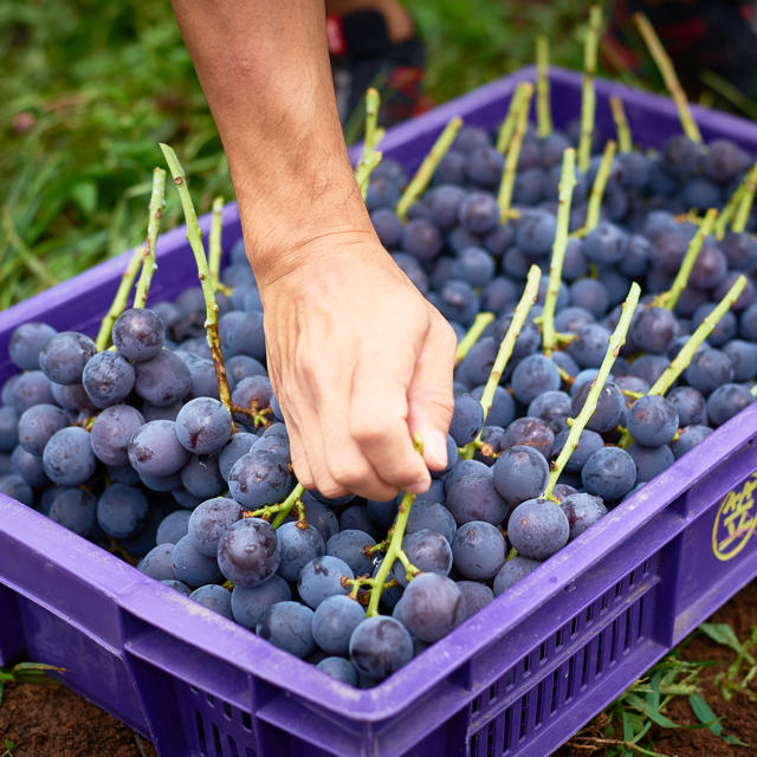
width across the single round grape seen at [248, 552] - 2 centimeters
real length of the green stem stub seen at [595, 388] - 8 centimeters
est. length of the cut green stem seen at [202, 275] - 10 centimeters
